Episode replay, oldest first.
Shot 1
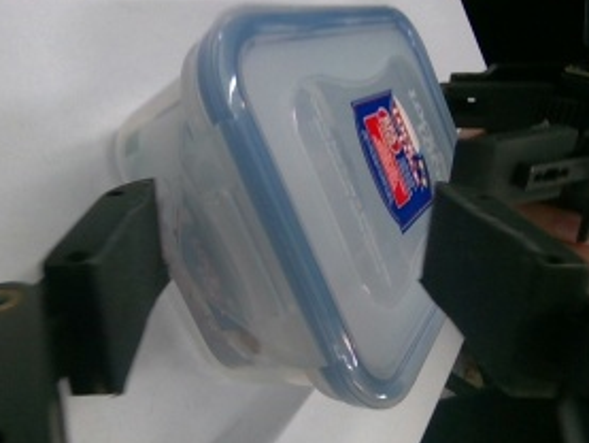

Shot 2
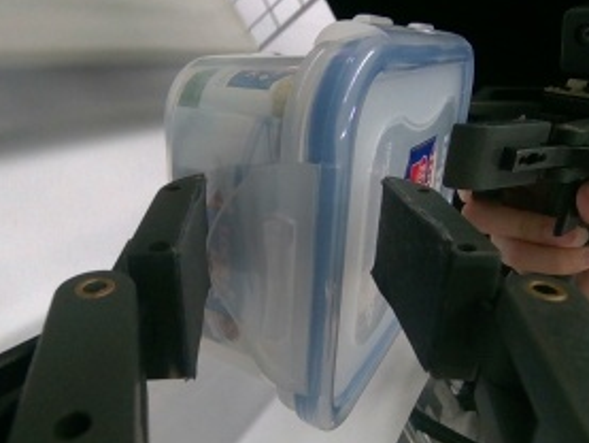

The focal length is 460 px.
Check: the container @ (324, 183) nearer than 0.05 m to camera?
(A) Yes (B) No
(B)
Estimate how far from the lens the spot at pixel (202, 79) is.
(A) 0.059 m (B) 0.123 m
(B)
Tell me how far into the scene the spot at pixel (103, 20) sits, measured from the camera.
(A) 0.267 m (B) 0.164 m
(A)
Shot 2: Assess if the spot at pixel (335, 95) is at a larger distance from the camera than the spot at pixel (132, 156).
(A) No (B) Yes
(A)
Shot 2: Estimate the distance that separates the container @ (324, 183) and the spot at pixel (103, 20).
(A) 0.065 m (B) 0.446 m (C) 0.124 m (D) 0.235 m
(D)
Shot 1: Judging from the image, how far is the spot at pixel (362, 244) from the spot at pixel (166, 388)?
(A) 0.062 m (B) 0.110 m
(A)
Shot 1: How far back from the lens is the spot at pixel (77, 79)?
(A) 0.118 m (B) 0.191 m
(A)
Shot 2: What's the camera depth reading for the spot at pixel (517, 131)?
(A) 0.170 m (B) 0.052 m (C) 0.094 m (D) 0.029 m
(A)
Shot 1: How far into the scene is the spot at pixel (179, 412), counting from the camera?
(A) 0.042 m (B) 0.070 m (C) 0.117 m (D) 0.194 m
(C)
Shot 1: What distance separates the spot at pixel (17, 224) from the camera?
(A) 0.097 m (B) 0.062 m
(A)
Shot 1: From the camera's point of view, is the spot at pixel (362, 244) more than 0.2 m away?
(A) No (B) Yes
(A)
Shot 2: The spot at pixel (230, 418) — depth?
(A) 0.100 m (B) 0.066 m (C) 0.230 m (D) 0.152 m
(C)
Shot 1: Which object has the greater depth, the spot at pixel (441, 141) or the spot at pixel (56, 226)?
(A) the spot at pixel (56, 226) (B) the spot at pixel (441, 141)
(B)
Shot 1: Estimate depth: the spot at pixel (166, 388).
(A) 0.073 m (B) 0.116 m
(B)
